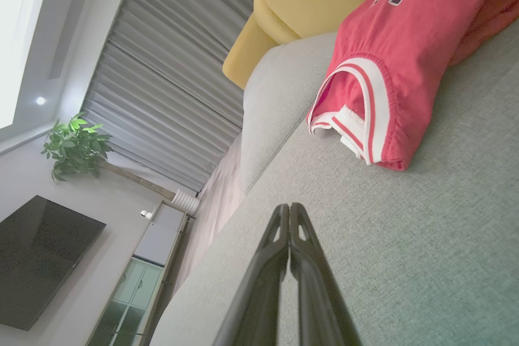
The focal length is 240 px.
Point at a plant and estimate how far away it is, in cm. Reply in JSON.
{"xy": [75, 144], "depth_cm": 277.2}
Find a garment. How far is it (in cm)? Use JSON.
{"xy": [388, 81], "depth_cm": 18.2}
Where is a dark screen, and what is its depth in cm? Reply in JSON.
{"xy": [27, 260], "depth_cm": 190.2}
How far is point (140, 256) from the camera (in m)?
2.31
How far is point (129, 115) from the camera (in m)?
3.50
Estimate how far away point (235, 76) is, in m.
2.69
